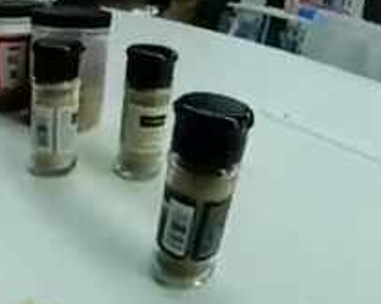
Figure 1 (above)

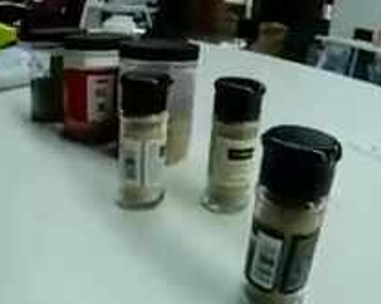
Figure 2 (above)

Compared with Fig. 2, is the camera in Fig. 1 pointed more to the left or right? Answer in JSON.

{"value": "right"}

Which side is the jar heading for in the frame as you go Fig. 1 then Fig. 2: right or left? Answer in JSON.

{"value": "right"}

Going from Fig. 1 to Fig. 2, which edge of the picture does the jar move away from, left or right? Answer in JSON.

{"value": "left"}

